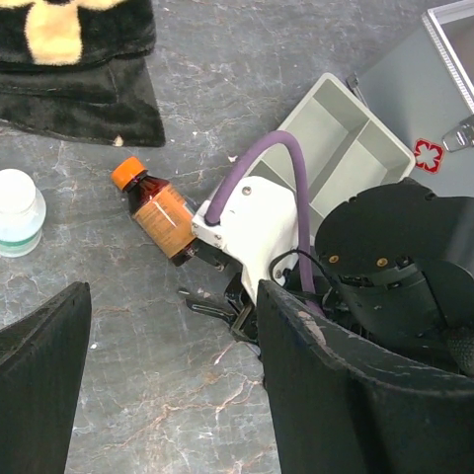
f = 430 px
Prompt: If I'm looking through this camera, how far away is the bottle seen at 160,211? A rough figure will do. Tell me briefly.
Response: I'd estimate 354 mm.

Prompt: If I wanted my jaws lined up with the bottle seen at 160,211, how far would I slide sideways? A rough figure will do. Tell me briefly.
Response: 11 mm to the left, more or less.

